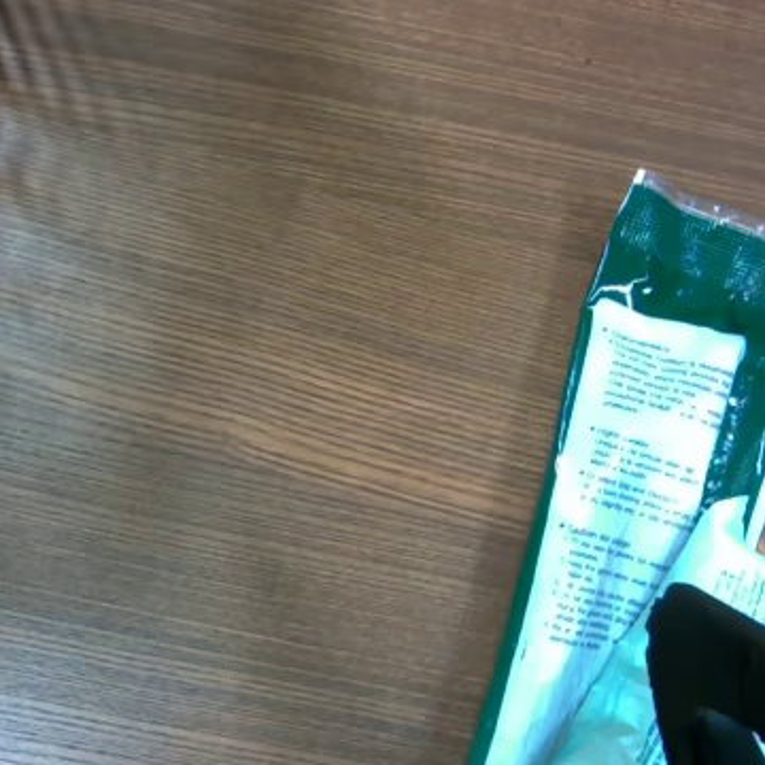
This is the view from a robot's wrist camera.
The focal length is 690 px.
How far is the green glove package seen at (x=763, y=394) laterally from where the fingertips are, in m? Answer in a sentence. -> Relative to the jaws, the side-to-side position of the green glove package seen at (x=763, y=394) is 0.160 m right.
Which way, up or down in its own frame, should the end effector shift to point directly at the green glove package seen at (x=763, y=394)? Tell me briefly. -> Move down.
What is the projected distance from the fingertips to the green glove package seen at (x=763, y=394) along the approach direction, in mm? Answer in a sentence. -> To be level with the green glove package seen at (x=763, y=394), the gripper must still advance 136 mm.
